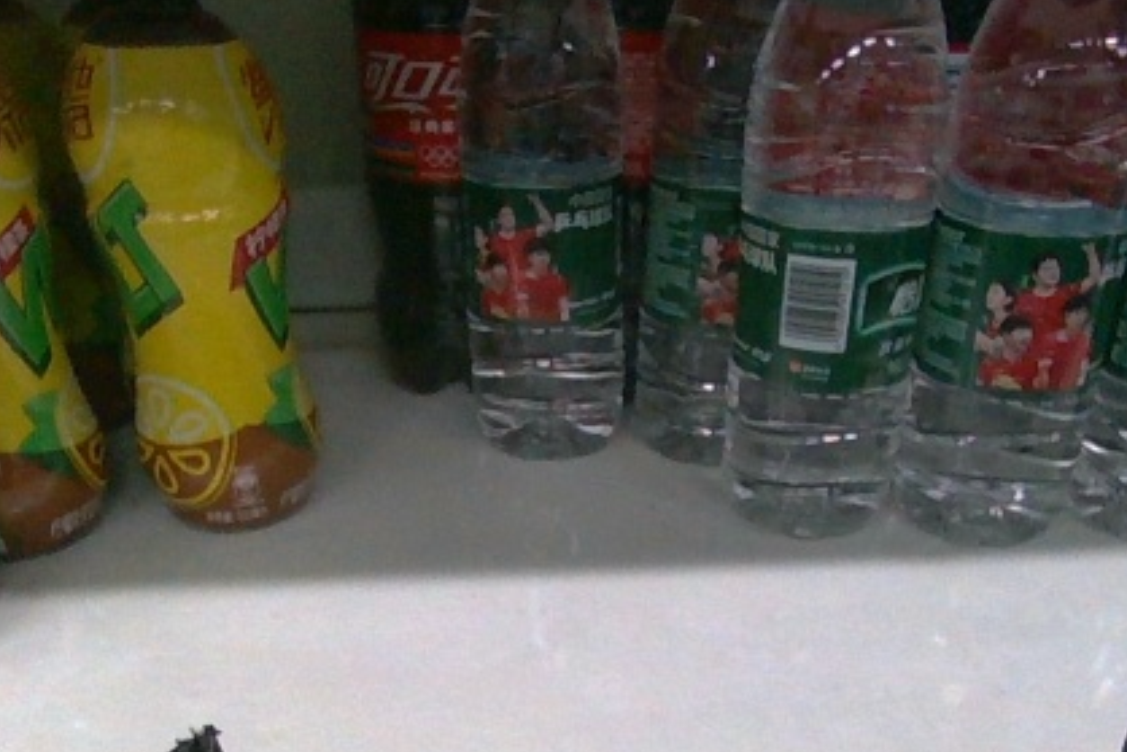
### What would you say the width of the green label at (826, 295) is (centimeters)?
5.8

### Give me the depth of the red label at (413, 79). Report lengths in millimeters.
439

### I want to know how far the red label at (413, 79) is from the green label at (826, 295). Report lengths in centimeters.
19.9

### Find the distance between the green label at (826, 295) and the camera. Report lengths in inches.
14.0

